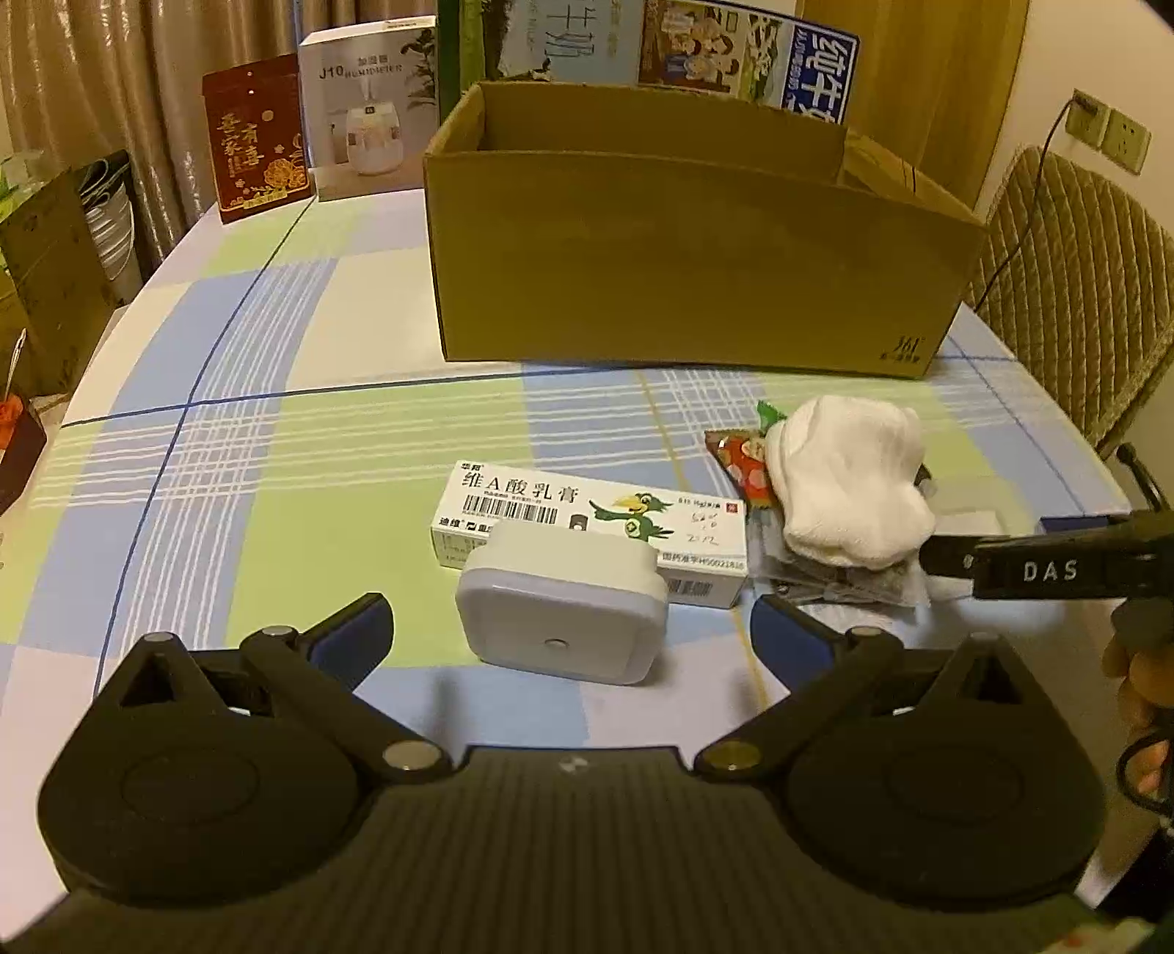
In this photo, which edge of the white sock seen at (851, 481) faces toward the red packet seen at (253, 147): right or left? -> Left.
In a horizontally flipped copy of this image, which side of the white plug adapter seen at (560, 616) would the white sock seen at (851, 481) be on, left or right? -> Left.
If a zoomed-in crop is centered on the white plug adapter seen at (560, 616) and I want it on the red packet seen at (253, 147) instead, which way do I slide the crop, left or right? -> Left.
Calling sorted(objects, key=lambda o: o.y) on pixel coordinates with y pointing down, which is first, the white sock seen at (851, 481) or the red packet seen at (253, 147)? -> The red packet.
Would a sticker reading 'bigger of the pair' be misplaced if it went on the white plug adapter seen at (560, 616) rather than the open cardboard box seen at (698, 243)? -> Yes.
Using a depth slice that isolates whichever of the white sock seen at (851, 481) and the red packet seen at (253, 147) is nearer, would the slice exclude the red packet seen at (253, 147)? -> Yes.
